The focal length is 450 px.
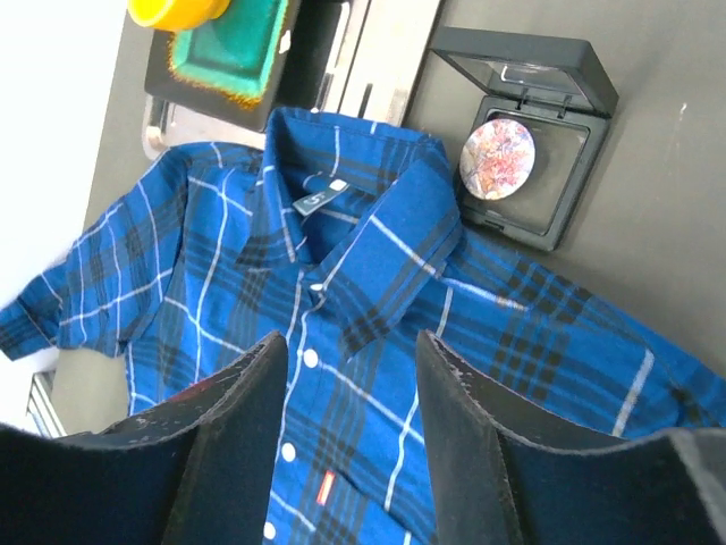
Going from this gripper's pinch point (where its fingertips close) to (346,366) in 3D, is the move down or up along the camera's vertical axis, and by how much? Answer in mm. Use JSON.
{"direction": "down", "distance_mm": 44}

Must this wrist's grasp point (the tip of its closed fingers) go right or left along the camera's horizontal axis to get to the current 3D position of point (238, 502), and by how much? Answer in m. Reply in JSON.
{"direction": "left", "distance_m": 0.020}

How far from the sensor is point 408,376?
0.919ft

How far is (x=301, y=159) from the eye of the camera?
33.0cm

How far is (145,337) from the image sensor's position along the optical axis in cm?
46.6

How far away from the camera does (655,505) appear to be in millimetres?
36

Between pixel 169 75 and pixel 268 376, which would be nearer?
pixel 268 376

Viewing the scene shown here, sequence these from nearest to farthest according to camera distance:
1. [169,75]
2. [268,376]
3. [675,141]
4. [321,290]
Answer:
1. [268,376]
2. [675,141]
3. [321,290]
4. [169,75]

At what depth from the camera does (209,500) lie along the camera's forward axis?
0.222ft

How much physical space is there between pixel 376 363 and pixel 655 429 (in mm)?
159

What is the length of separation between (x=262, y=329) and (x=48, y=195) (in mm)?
493

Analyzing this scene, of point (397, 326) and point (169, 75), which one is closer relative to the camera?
point (397, 326)

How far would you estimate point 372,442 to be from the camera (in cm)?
30.3

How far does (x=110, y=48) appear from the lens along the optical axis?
1.902 ft

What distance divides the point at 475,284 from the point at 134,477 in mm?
206

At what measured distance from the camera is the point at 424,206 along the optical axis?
0.791 feet

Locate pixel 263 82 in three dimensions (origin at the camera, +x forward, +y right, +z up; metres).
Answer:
(0.356, -0.080, 0.156)

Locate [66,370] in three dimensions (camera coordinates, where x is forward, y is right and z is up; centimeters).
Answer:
(67.0, -45.2, -14.4)

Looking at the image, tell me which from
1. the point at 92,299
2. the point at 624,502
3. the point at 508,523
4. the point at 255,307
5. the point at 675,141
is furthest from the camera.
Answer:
the point at 92,299

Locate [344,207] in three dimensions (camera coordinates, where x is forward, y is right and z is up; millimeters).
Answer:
(296, -12, 46)

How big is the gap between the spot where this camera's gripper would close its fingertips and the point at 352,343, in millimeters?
115

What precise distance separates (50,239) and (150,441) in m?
0.77

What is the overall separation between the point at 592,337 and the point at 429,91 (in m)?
0.18

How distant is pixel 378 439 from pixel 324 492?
0.241 feet

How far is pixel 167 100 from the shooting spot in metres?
0.43

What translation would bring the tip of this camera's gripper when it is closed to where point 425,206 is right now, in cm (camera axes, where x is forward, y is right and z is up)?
(9.2, 3.8, 5.8)

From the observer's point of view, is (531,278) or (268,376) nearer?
(268,376)
